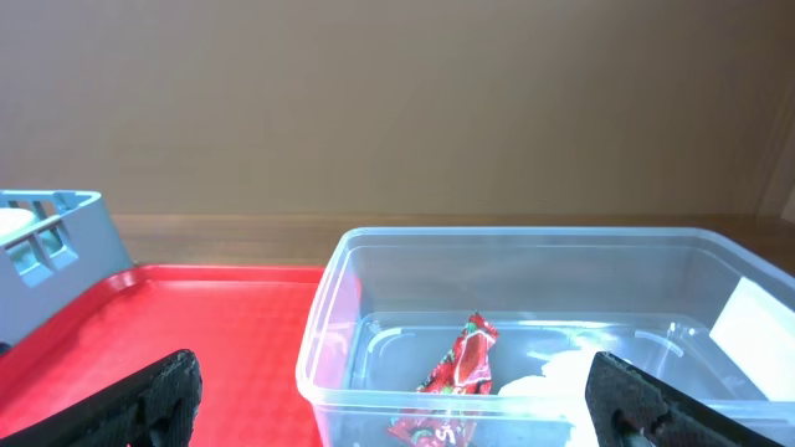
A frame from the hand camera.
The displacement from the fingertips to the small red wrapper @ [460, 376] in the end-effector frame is 49 mm to the right, 162 mm down and 157 mm forward.
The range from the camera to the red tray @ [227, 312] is 410 mm.
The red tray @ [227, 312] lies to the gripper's left.
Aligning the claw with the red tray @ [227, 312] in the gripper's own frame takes 171 mm to the left and 183 mm down.
